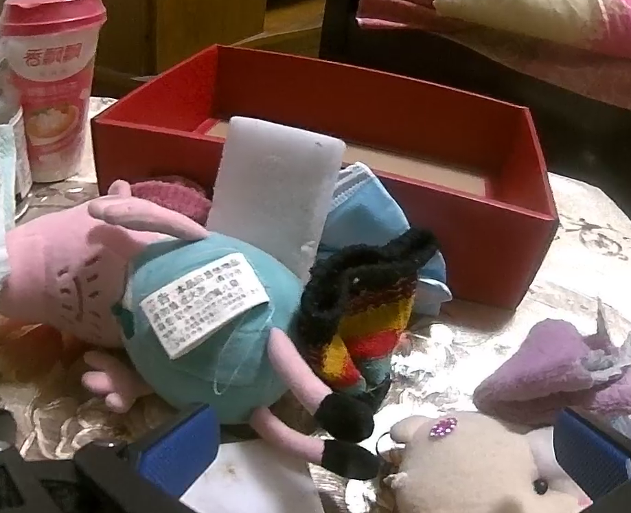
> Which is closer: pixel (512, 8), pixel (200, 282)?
pixel (200, 282)
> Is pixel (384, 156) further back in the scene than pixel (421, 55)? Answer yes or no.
no
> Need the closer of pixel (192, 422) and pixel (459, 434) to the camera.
pixel (192, 422)
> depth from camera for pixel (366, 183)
259 millimeters
